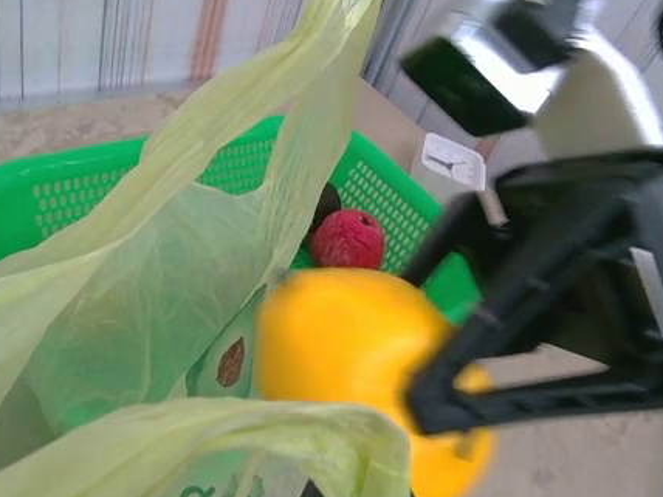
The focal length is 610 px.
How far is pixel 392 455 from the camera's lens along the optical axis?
3.09 inches

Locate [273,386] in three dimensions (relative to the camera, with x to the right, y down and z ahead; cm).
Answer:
(-1.6, 3.9, 16.9)

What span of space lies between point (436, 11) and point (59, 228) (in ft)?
2.11

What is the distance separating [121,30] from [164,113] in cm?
10.2

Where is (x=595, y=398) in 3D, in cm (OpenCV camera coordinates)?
(7.1, 4.1, 16.0)

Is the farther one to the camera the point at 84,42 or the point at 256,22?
the point at 256,22

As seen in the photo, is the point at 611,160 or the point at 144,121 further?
the point at 144,121

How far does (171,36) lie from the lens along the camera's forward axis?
732 mm

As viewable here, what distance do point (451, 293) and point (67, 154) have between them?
33.4cm

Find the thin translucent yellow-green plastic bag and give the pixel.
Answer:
[152,282]

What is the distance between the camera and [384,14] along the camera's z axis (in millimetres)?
937

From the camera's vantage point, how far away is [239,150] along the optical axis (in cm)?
55.2

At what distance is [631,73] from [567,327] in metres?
0.08

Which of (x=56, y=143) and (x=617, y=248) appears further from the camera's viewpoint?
(x=56, y=143)

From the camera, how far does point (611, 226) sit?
15.4 centimetres

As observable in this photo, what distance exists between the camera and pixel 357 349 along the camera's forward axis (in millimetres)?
160

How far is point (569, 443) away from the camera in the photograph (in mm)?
541

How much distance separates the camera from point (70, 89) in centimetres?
68.8
